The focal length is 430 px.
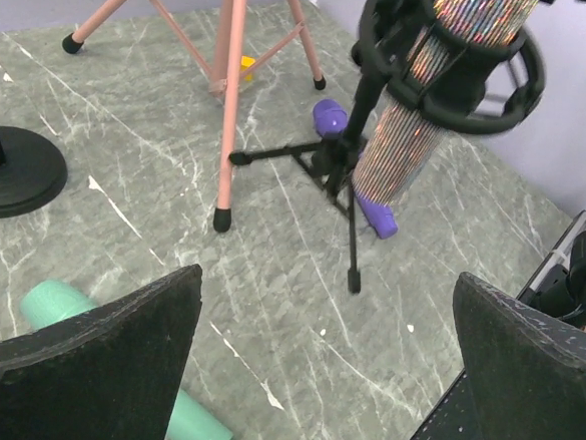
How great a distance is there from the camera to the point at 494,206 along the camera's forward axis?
66.1cm

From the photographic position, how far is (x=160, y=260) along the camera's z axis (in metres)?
0.462

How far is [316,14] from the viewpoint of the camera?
0.904 m

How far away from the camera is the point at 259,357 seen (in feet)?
1.381

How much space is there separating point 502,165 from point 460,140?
0.290ft

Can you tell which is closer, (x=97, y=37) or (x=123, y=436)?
(x=123, y=436)

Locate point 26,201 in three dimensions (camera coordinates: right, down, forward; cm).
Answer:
(-25.8, -1.7, 45.3)

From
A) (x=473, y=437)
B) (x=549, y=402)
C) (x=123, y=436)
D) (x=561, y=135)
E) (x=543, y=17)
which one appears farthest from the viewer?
(x=561, y=135)

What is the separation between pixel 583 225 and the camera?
691 millimetres

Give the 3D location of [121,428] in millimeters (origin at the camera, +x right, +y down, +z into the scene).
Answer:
(-38, 47, 101)

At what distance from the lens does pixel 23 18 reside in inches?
24.57

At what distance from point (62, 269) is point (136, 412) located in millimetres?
369

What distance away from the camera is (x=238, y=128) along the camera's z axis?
61.9cm

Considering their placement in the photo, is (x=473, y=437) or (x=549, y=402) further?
(x=473, y=437)

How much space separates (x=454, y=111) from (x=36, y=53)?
60.2 cm

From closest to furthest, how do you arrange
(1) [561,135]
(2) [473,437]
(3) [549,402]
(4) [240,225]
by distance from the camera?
1. (3) [549,402]
2. (2) [473,437]
3. (4) [240,225]
4. (1) [561,135]

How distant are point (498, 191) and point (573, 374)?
696 millimetres

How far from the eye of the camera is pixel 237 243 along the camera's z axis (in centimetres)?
49.8

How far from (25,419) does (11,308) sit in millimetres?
385

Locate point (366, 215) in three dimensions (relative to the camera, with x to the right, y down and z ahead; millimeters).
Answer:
(98, -5, 564)

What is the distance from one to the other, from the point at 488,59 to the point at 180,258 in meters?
0.366

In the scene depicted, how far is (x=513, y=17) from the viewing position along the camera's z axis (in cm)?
17.5

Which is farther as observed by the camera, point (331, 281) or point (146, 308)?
point (331, 281)
